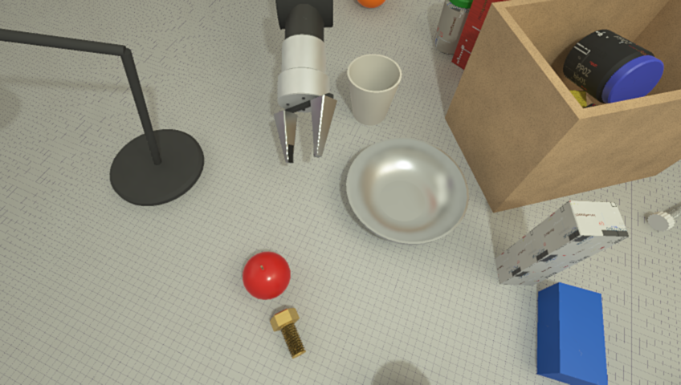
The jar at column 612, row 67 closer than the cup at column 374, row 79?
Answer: Yes
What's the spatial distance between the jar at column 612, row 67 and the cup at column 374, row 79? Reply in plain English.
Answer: 340 mm or so.
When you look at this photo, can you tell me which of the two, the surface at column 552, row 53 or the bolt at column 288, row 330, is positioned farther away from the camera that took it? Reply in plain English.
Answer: the surface at column 552, row 53
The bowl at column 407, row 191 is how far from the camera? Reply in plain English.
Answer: Depth: 557 mm.
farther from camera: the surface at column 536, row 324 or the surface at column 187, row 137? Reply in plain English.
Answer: The surface at column 187, row 137 is more distant.
